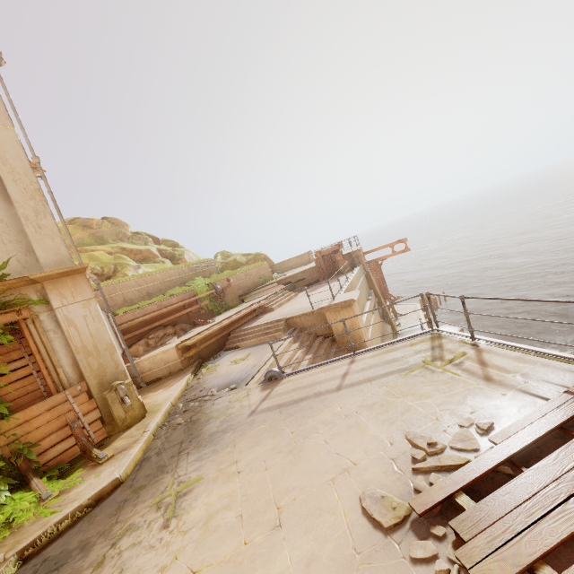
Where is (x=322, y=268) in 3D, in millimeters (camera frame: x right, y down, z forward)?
(2586, -1342, 20953)

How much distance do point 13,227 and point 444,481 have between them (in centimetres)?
1012

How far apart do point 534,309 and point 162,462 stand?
92.9 feet

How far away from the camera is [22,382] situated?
6.69 metres

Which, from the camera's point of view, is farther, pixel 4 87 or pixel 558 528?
pixel 4 87

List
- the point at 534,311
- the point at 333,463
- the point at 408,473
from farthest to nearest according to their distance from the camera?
1. the point at 534,311
2. the point at 333,463
3. the point at 408,473

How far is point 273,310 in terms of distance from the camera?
51.4 feet

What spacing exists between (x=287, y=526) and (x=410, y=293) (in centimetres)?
4101

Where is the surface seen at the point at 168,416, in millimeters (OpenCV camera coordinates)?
(-3214, 3505, 7762)

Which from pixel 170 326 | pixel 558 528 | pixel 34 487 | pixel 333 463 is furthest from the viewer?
pixel 170 326

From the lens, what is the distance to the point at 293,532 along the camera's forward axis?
10.9 ft

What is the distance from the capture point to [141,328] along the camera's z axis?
12992 millimetres

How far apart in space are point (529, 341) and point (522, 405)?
2002cm

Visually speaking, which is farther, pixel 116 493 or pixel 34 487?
pixel 34 487

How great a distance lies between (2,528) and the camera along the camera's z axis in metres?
5.06

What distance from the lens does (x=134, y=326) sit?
13.2m

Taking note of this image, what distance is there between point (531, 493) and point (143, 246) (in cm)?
2887

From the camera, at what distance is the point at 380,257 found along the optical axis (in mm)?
22250

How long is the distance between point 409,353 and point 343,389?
5.85ft

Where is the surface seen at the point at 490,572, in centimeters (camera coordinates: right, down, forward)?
(161, 226, 227)

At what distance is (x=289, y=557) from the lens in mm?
3061

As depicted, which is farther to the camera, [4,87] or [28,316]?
[4,87]

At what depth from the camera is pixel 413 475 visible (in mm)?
3480
